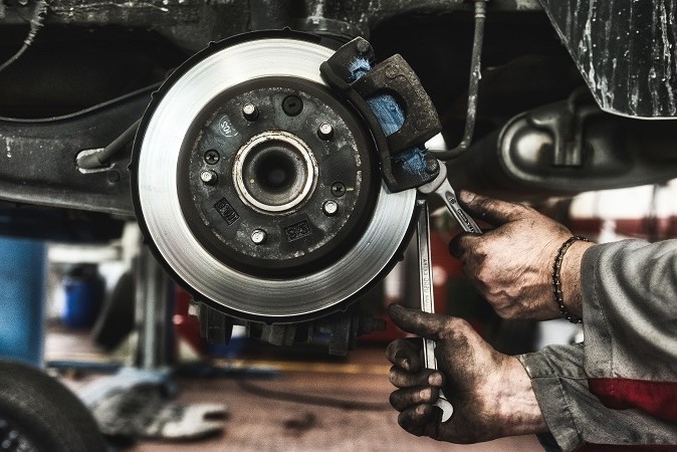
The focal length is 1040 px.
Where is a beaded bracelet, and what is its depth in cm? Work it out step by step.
Location: (558, 281)
Opposite edges: (562, 315), (567, 239)
Span in the image = sqrt((567 - 562)**2 + (315 - 239)**2) = 76 px
True span ~ 8.1 cm
Depth = focal length * true span / span in the image = 1040 * 8.1 / 76 = 110.8 cm
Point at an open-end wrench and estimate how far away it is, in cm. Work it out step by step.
Location: (429, 298)
Opposite edges: (421, 202), (443, 421)
Span in the image = sqrt((443 - 421)**2 + (421 - 202)**2) = 220 px
True span ~ 22.6 cm
Depth = focal length * true span / span in the image = 1040 * 22.6 / 220 = 106.8 cm
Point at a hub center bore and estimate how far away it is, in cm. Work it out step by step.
Location: (274, 172)
Opposite edges: (235, 182), (316, 162)
Span in the image = sqrt((316 - 235)**2 + (182 - 162)**2) = 83 px
True span ~ 8.0 cm
Depth = focal length * true span / span in the image = 1040 * 8.0 / 83 = 100.2 cm
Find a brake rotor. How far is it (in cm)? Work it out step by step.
Location: (265, 182)
Opposite edges: (189, 59), (340, 306)
Span in the image = sqrt((340 - 189)**2 + (306 - 59)**2) = 289 px
True span ~ 27.9 cm
Depth = focal length * true span / span in the image = 1040 * 27.9 / 289 = 100.4 cm
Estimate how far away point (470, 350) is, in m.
1.083
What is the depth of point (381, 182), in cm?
101.5
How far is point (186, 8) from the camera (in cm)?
110.4
